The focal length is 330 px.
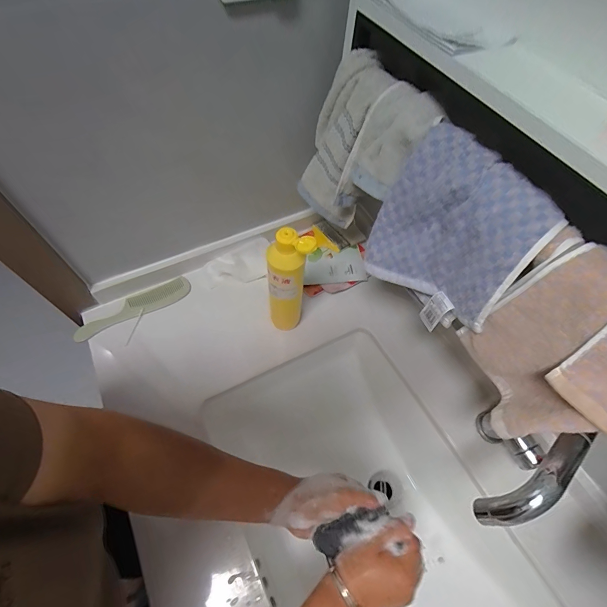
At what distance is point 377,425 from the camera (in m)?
0.661

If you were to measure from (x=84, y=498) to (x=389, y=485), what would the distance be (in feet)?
1.714

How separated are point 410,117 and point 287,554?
0.640m

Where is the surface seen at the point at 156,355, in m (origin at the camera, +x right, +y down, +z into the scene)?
(-0.277, 0.098, 0.623)

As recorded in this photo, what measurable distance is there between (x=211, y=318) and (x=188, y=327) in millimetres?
46

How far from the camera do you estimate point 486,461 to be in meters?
0.513

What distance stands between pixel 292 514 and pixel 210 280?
0.428 metres

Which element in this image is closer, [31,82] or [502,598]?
[31,82]

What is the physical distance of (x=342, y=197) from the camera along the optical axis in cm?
48.0

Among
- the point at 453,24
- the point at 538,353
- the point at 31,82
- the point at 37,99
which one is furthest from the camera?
the point at 453,24

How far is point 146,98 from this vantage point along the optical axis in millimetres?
326

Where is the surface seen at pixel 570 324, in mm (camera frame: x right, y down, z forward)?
(232, 18, 287)

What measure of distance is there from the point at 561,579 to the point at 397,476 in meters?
0.254

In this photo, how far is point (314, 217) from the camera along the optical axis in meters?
0.719

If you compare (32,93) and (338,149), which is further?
(338,149)

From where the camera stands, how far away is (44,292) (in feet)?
1.701

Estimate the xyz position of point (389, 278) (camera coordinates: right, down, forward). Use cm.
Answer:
(11.5, -3.3, 43.8)

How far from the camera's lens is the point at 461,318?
0.371 metres

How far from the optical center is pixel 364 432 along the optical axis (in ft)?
2.191

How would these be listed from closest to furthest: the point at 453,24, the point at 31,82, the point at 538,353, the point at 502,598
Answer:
the point at 31,82 → the point at 538,353 → the point at 453,24 → the point at 502,598

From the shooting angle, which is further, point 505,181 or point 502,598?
point 502,598

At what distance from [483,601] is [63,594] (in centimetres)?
56.6

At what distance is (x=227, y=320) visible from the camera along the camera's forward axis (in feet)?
2.144
